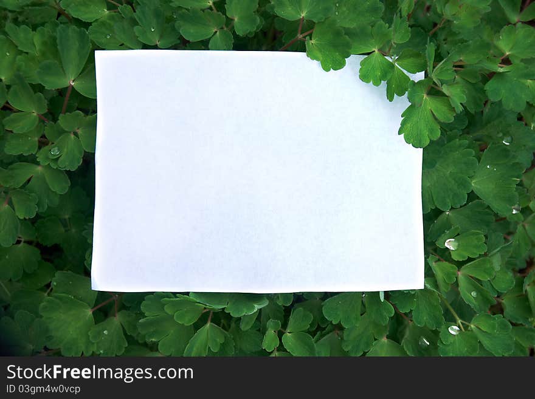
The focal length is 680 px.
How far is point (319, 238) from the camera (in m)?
0.35
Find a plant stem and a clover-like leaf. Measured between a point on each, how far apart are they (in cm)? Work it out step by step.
Plant stem: pixel (453, 312), depth ≈ 36.6 cm
Clover-like leaf: pixel (447, 175), depth ≈ 36.0 cm
Offset in the image plane ≈ 7.4 cm
Depth offset = 36.6 - 36.0 = 0.6 cm
Distance = √(offset in the image plane² + depth offset²) = √(7.4² + 0.6²) = 7.4 cm
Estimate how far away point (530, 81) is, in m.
0.36
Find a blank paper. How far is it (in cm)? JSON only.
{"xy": [251, 176], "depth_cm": 34.7}
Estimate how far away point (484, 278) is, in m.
0.36
